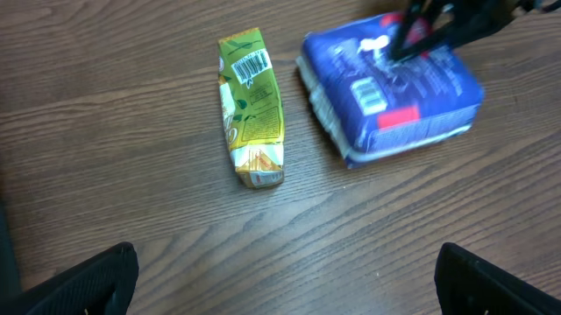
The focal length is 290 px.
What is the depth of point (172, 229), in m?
0.258
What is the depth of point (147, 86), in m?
0.297
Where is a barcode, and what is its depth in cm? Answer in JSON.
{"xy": [254, 64], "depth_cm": 24.0}
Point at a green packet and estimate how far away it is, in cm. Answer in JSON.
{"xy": [250, 94], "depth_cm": 24.0}
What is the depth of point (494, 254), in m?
0.265
